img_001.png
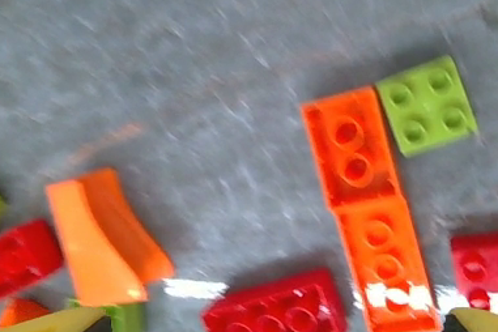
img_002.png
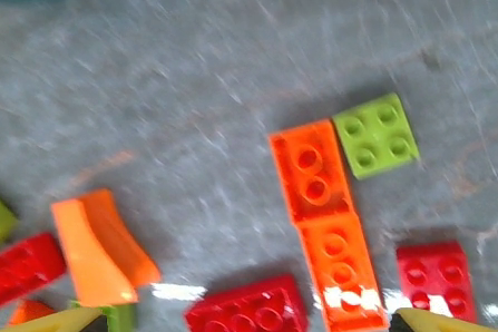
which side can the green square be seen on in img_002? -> right
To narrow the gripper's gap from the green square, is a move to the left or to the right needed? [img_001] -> right
